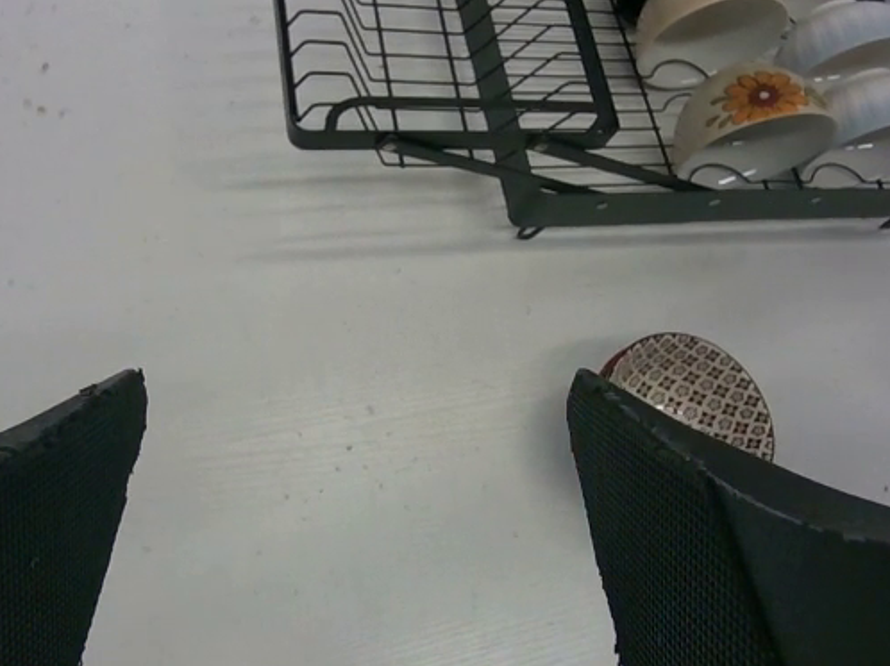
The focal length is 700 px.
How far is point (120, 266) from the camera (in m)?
0.466
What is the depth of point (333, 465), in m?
0.448
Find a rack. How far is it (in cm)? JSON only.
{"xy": [453, 36], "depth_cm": 59.8}
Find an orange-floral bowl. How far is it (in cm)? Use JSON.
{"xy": [755, 124], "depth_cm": 48.8}
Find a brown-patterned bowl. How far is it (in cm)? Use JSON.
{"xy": [680, 374], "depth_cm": 45.7}
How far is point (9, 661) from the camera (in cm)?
9.4
